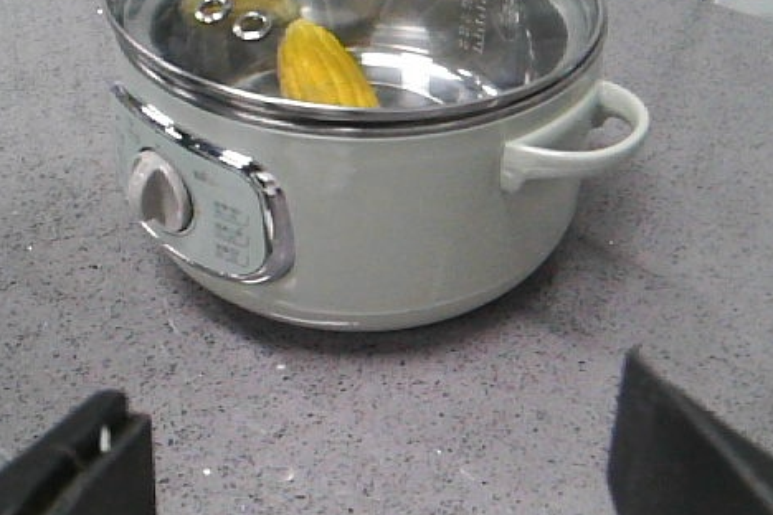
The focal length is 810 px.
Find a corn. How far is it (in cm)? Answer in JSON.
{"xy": [321, 73], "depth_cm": 43.0}
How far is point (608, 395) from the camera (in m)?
0.390
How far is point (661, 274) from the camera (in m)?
0.453
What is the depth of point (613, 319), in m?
0.427
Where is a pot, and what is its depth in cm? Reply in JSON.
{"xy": [397, 213], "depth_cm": 33.9}
